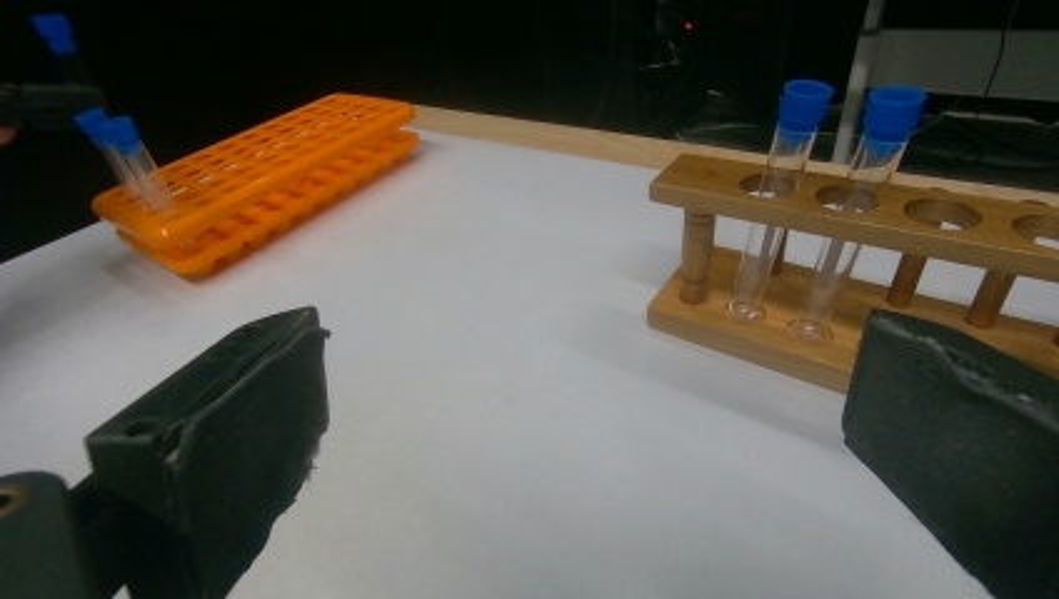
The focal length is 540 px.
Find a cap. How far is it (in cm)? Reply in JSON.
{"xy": [895, 101], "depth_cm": 17.6}
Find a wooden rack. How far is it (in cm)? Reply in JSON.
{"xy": [987, 233], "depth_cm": 17.8}
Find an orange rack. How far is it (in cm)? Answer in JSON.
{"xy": [265, 178], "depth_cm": 40.6}
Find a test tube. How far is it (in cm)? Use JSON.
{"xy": [807, 93], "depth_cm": 19.3}
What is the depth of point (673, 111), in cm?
189.1
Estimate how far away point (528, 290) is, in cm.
33.1
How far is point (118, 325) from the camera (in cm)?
36.1
